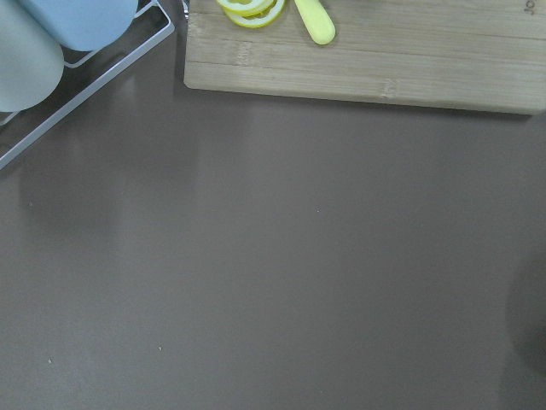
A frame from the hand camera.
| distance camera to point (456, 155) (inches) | 15 |
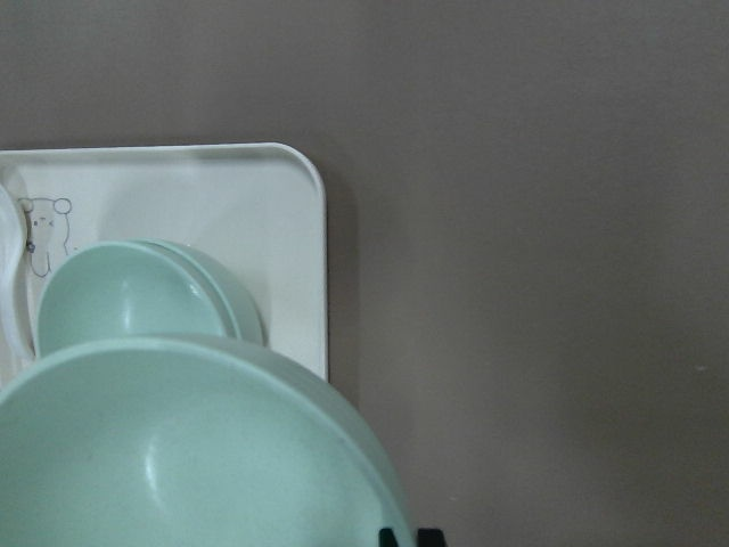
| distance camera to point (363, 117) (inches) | 12 |
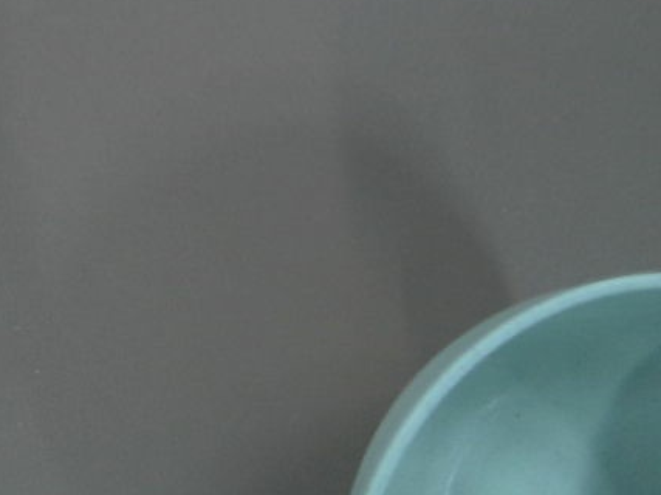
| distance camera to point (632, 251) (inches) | 10 |
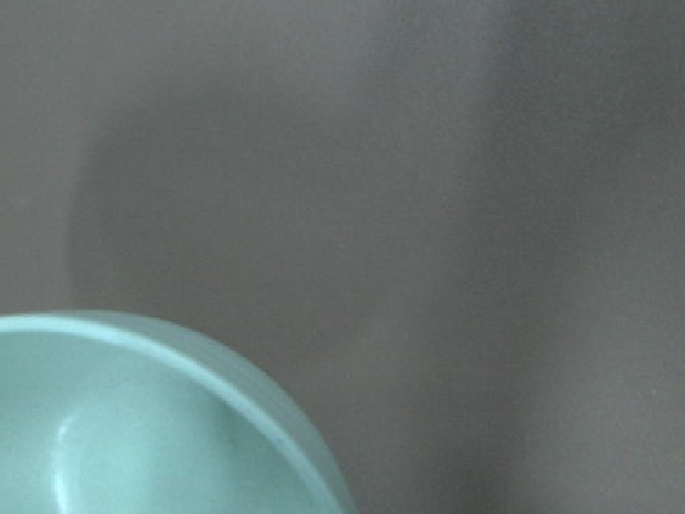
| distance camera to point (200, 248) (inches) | 10 |
